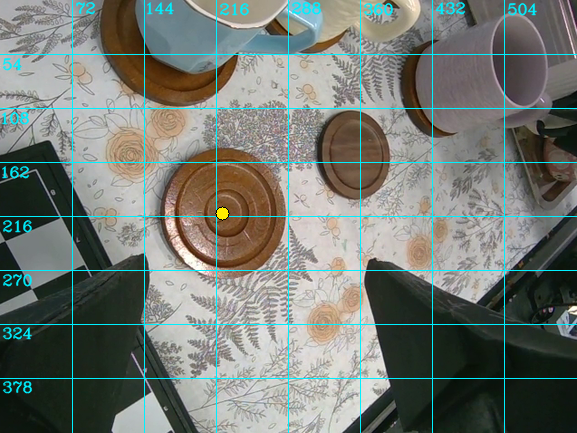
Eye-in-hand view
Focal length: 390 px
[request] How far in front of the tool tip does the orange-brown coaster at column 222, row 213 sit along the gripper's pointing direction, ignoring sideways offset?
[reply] Approximately 0.137 meters.
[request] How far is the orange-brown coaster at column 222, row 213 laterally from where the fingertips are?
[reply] About 0.033 meters left.
